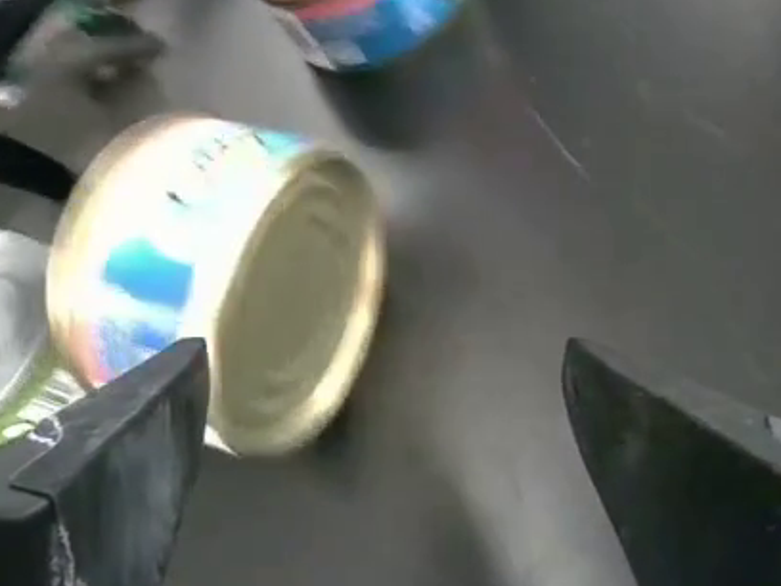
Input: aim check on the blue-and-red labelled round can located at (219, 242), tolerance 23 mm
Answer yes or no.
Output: no
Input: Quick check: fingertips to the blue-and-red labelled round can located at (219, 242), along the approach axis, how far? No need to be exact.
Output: 33 mm forward.
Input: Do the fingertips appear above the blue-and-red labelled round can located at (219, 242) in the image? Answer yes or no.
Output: No.
